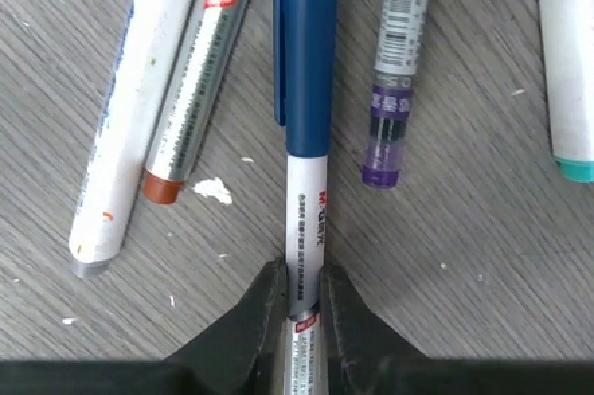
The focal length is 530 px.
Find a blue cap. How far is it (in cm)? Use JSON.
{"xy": [305, 0], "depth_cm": 11.2}
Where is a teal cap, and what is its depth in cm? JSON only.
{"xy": [577, 171], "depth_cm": 13.1}
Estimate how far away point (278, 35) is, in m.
0.12
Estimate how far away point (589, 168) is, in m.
0.13
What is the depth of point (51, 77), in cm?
13.0
